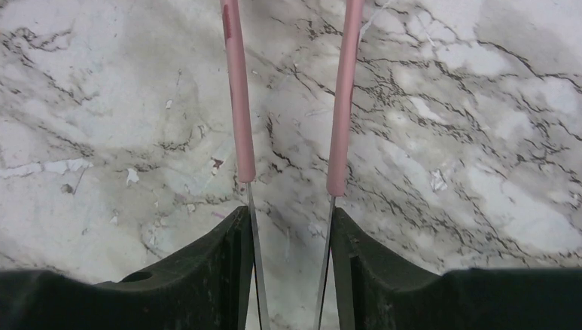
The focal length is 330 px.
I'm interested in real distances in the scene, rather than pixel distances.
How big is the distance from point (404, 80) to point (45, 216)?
0.205m

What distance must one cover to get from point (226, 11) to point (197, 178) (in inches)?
3.26

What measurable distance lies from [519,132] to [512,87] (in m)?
0.023

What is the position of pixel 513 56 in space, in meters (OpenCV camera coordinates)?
(0.108, -0.053, 0.154)

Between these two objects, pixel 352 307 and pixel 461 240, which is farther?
pixel 461 240

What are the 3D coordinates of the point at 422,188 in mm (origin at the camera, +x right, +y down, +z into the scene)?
(68, 12, 167)

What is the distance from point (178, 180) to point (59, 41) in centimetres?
9.0

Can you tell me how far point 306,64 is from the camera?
6.35 inches

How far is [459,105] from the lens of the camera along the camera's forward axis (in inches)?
6.27

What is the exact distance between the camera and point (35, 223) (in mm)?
185

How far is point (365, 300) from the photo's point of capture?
64mm

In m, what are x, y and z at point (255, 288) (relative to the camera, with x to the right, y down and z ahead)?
(-0.020, 0.069, 0.182)

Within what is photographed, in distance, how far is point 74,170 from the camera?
0.178 meters

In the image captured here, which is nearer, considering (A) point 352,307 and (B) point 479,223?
(A) point 352,307

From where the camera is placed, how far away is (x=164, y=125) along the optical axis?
0.171m

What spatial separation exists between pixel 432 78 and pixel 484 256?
9.9 centimetres

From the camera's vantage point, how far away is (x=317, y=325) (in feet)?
0.602

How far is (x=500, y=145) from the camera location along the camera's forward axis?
6.33 inches

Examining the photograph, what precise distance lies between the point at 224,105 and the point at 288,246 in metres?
0.081

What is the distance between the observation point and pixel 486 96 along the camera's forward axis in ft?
0.517
